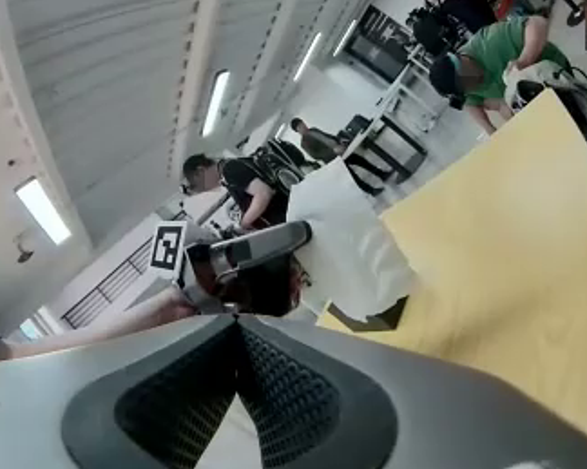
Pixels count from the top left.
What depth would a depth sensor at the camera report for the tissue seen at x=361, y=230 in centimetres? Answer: approximately 25.0 cm
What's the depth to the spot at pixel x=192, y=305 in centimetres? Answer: approximately 29.4 cm
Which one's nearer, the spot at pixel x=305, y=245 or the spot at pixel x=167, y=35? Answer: the spot at pixel x=305, y=245
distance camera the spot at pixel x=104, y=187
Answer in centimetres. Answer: approximately 298.5 cm
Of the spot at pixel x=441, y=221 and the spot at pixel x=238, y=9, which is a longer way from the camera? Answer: the spot at pixel x=238, y=9
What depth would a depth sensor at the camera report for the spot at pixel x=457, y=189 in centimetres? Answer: approximately 55.1 cm
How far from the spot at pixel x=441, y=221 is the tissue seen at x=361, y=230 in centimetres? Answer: approximately 37.2 cm
